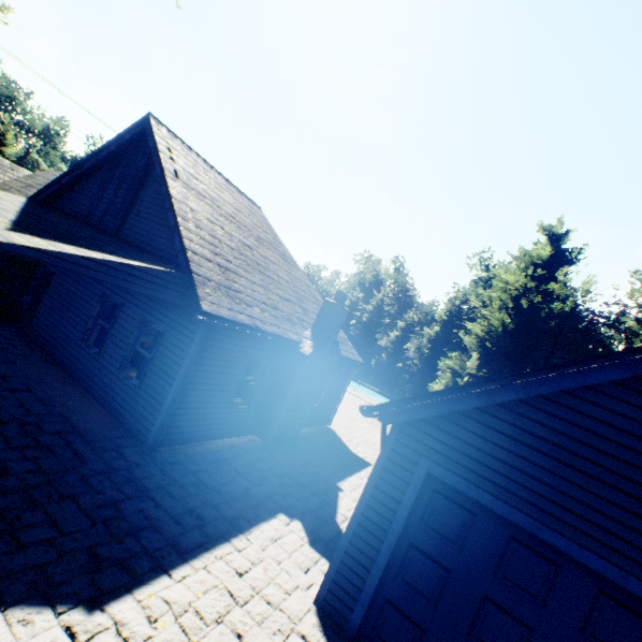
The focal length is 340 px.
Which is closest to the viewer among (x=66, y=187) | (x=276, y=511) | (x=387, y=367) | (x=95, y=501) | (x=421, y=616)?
(x=421, y=616)

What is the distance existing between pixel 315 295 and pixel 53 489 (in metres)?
11.4

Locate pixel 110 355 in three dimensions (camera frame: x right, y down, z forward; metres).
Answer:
(-5.64, 0.93, 9.30)

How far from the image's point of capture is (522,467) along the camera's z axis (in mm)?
4872

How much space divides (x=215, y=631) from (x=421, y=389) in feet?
152

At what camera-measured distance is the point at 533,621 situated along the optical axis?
4.52m

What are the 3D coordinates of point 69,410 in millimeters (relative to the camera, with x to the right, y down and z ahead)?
(-5866, 2092, 8126)

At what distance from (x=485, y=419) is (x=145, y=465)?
6.78 metres

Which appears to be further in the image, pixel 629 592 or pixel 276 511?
pixel 276 511

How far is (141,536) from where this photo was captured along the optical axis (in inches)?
218

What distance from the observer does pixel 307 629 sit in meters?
5.18

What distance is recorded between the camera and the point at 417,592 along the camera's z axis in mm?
5158

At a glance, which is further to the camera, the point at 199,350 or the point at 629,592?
the point at 199,350

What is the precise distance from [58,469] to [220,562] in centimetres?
330

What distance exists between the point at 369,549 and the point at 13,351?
35.2 ft

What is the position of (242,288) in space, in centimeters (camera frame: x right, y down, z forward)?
(-220, -92, 965)

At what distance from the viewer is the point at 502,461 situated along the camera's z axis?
499cm

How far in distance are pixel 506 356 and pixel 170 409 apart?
114 ft

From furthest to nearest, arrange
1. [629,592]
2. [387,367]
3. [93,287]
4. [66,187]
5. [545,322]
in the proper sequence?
1. [387,367]
2. [545,322]
3. [66,187]
4. [93,287]
5. [629,592]

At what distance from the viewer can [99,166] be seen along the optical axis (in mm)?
11427

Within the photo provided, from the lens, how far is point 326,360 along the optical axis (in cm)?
1269

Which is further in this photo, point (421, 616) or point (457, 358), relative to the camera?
point (457, 358)

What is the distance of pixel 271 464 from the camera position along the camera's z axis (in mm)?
9988
